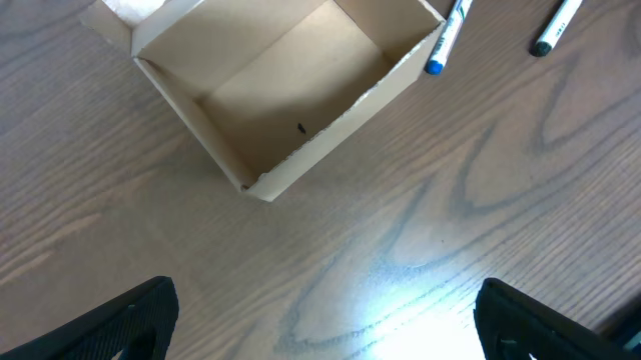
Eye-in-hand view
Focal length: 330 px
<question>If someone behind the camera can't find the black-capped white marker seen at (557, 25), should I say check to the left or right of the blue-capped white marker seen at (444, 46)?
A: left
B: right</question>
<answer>B: right</answer>
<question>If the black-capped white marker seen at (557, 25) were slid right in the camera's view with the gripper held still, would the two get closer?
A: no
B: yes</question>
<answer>A: no</answer>
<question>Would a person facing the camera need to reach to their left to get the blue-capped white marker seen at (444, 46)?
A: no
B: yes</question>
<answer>B: yes</answer>
